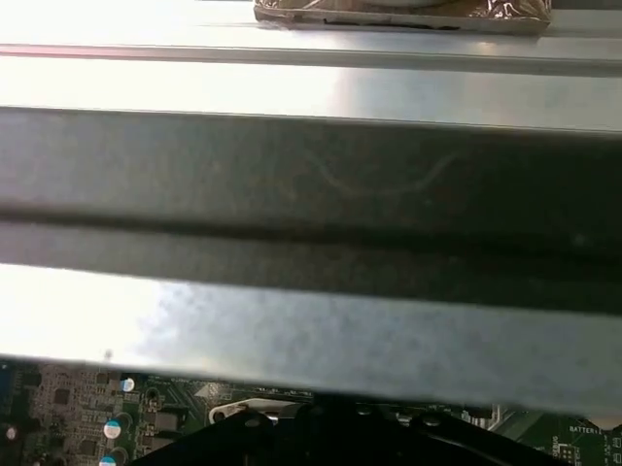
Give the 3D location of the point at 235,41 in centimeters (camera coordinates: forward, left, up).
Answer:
(22.2, 4.4, 11.4)

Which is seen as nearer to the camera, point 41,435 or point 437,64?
point 41,435

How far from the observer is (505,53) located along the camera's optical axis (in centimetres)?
21.2

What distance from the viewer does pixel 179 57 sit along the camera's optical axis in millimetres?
223

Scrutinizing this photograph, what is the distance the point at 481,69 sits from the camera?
0.212 meters

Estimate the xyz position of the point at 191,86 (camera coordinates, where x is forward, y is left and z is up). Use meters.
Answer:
(0.222, 0.069, 0.088)

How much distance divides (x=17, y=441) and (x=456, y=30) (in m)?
0.304

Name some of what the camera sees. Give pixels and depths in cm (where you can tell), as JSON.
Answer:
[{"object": "close grey metal band", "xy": [312, 184]}, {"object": "green board", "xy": [79, 417], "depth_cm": 17.7}]

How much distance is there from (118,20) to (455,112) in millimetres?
205

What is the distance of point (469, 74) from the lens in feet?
0.697

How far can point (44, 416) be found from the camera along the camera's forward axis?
0.584ft

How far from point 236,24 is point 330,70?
0.063 m

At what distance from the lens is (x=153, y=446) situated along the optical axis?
166 millimetres

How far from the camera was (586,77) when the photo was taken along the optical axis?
20.8 centimetres

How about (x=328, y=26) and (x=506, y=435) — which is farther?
(x=328, y=26)

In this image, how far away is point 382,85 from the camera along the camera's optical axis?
215 millimetres

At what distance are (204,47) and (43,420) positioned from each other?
0.211m

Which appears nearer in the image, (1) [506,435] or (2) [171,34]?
(1) [506,435]
